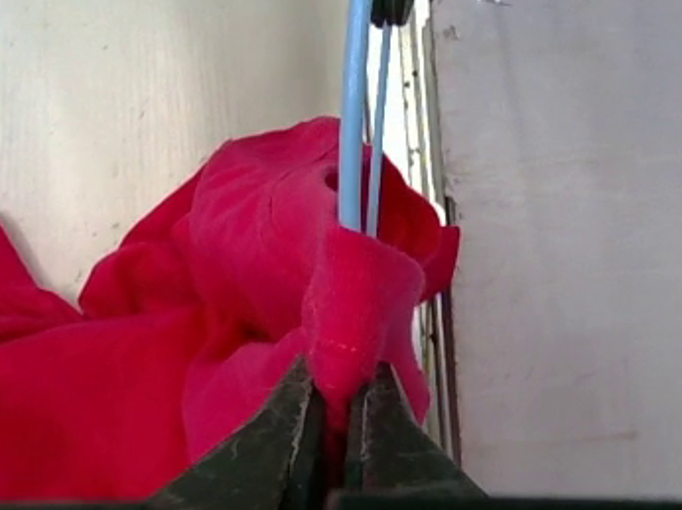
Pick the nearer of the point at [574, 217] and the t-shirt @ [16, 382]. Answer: Closer: the t-shirt @ [16, 382]
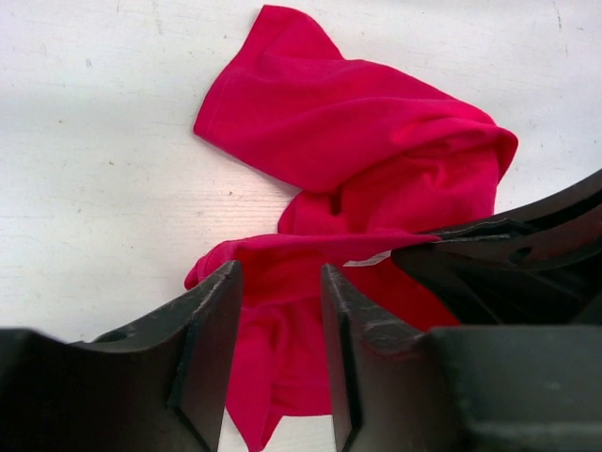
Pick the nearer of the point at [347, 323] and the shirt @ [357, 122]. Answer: Closer: the point at [347, 323]
